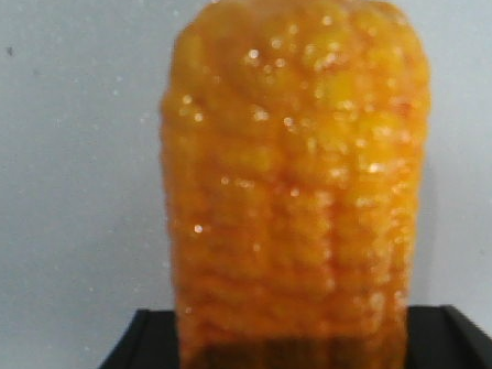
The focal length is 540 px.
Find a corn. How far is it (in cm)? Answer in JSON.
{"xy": [296, 100], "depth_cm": 7.4}
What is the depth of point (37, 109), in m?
0.121
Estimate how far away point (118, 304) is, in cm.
12.9
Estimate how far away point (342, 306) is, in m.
0.081
